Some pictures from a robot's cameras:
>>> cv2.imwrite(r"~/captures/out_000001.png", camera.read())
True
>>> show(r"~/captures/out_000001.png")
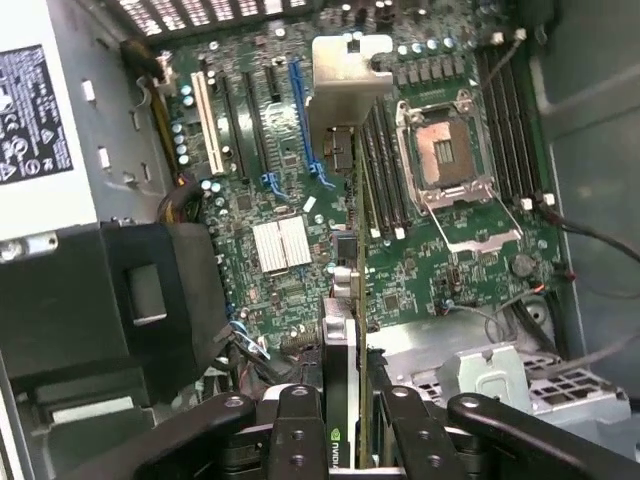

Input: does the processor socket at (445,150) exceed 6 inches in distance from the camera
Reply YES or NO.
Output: YES
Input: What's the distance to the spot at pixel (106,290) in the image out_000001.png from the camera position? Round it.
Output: 8 inches
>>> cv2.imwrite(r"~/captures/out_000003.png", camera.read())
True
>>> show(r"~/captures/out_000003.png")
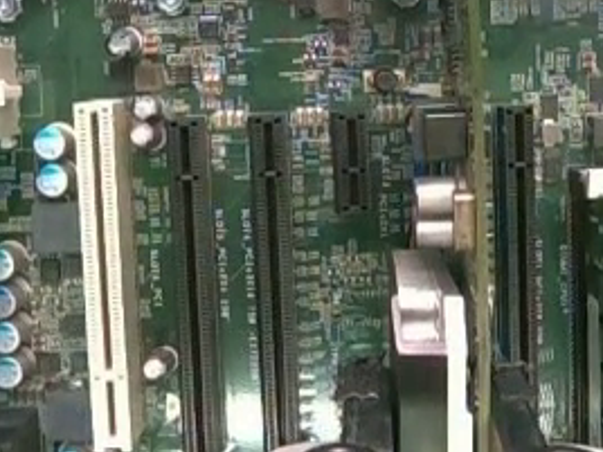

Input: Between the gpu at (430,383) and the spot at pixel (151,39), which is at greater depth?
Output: The spot at pixel (151,39)
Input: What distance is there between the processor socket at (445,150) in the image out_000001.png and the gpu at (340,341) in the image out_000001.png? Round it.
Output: 10 inches
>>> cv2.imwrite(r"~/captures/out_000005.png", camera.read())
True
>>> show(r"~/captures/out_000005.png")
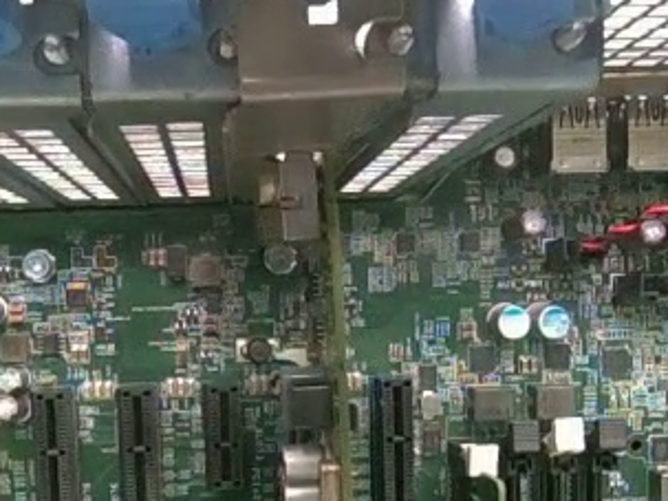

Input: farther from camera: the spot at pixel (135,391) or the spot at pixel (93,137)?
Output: The spot at pixel (135,391)
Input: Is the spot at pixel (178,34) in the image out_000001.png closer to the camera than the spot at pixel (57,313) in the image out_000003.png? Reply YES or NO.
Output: NO
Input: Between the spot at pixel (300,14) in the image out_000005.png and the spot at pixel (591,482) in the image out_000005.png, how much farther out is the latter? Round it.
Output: 4 inches
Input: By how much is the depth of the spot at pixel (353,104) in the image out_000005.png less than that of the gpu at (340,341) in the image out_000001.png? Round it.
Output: 1 inch
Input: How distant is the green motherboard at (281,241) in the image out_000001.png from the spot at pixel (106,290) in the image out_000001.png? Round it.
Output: 6 inches
